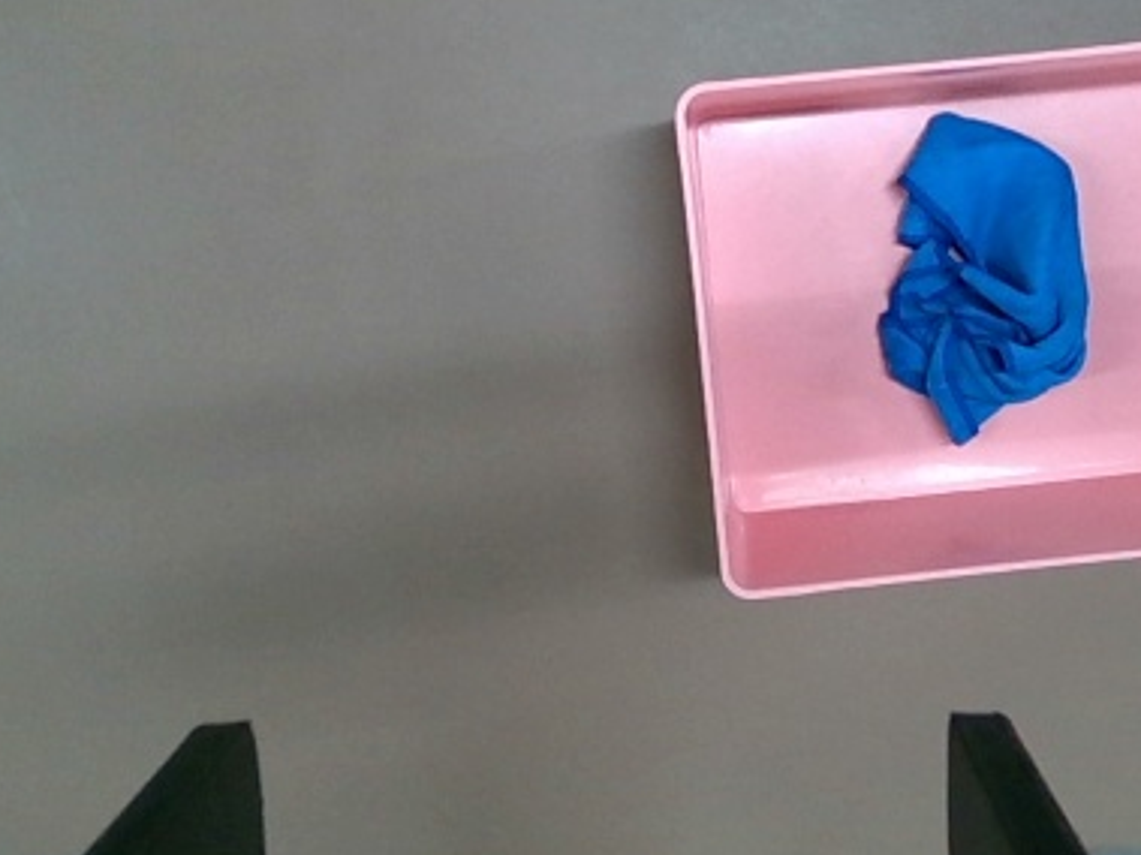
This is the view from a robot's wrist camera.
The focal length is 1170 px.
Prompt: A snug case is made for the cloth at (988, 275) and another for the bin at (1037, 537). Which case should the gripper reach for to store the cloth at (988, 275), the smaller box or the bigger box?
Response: the smaller box

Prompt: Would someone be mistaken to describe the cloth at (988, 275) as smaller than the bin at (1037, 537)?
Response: no

